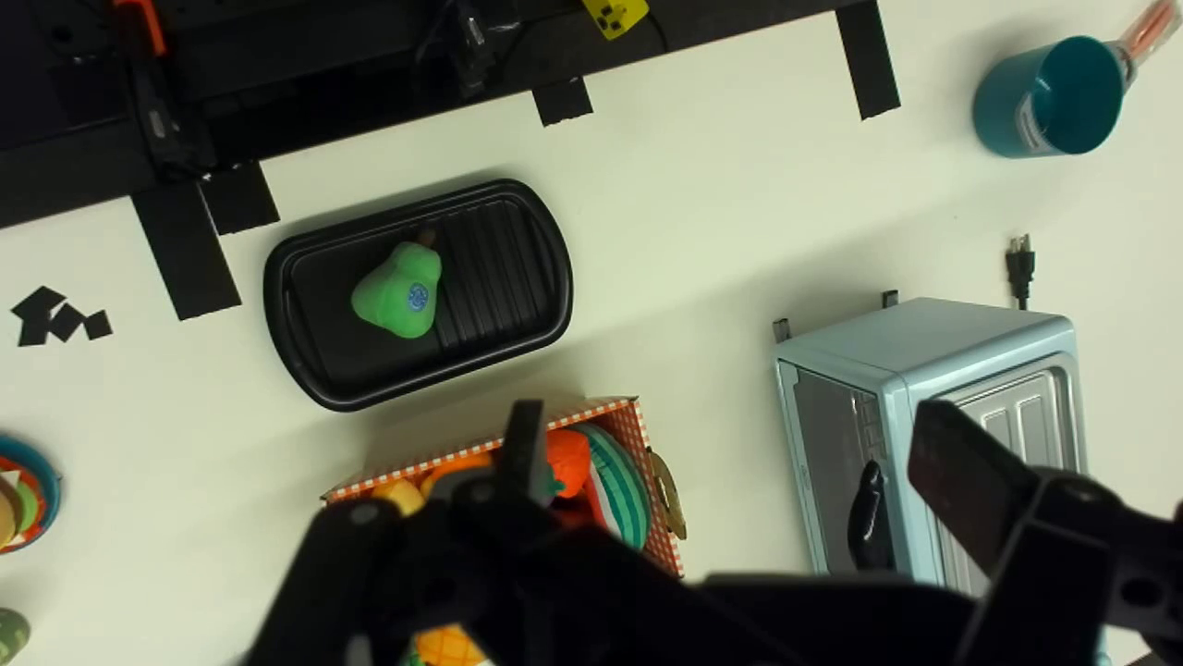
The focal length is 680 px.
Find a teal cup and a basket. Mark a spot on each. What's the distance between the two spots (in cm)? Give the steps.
Teal cup: at (1050, 97), depth ≈ 67.7 cm
Basket: at (631, 427), depth ≈ 57.2 cm
Offset across the image ≈ 52.8 cm
Depth offset = 67.7 - 57.2 = 10.5 cm
Total distance = sqrt(offset across the image^2 + depth offset^2) = sqrt(52.8^2 + 10.5^2) = 53.8 cm
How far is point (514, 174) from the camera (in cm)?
61.5
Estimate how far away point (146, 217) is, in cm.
54.7
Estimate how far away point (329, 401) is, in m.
0.59
